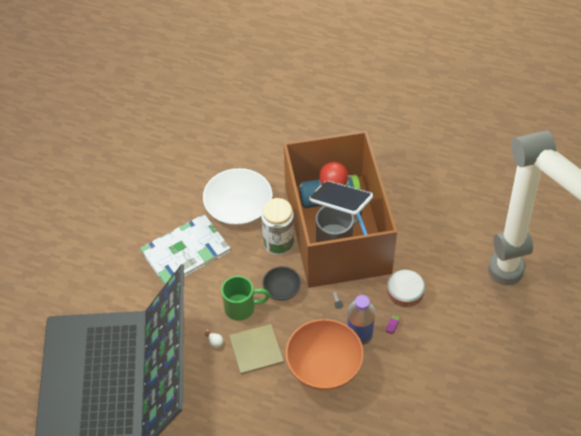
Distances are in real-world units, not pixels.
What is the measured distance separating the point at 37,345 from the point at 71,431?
0.24m

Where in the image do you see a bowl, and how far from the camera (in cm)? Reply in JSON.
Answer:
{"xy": [281, 282], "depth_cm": 233.8}

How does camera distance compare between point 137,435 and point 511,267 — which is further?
point 511,267

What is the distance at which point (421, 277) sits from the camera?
2308 millimetres

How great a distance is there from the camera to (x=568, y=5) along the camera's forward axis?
2876 millimetres

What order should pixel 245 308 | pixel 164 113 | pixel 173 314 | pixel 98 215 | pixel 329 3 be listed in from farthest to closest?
1. pixel 329 3
2. pixel 164 113
3. pixel 98 215
4. pixel 245 308
5. pixel 173 314

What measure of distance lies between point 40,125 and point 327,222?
0.82 metres

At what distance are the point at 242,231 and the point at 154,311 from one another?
32.5 centimetres

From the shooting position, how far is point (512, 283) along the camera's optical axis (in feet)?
7.61

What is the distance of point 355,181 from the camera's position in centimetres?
243.4

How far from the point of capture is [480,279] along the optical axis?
2339 millimetres

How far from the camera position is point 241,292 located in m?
2.31

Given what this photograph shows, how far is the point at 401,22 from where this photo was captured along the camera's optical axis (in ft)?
9.35

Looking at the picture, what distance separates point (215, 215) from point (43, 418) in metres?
0.62

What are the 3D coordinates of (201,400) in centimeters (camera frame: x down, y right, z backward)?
(39.2, -19.2, -217.1)

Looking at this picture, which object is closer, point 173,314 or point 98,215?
point 173,314

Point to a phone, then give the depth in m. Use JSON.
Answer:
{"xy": [340, 197], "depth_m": 2.297}

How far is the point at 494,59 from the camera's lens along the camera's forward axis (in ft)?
9.04

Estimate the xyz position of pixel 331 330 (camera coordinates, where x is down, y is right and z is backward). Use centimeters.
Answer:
(24.7, 9.1, -222.6)
